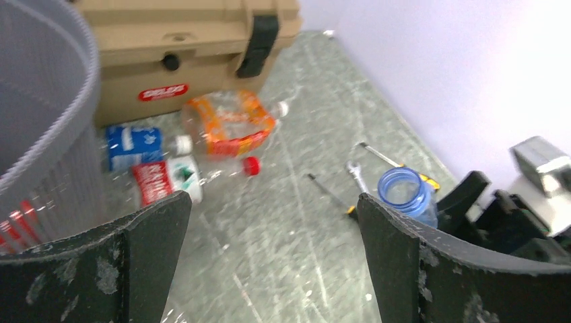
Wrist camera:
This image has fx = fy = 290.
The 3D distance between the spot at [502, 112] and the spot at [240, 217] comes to 24.8 inches.
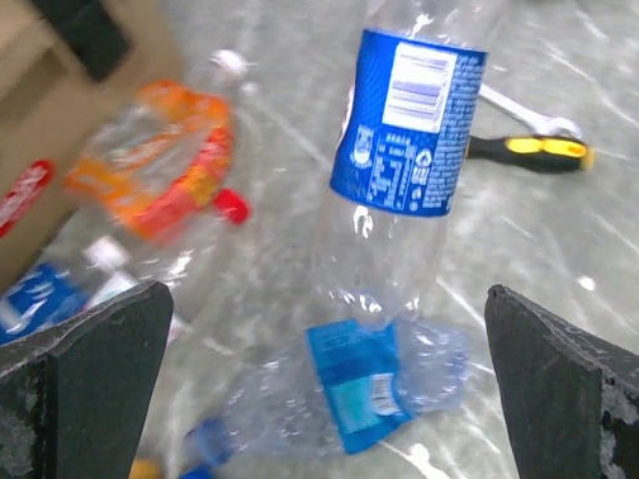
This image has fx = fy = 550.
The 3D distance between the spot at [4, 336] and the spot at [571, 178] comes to 18.0 inches.
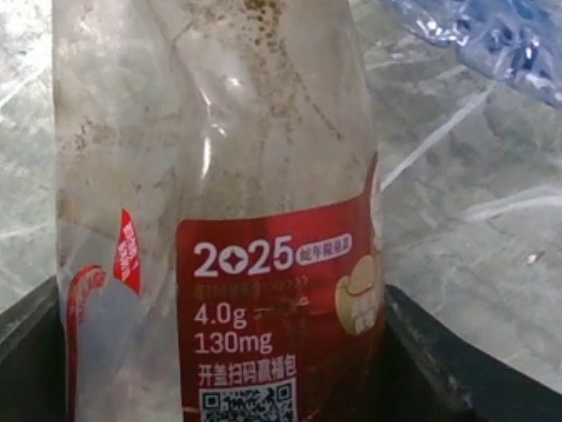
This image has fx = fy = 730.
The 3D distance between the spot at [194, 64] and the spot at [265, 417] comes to 1.9 inches.
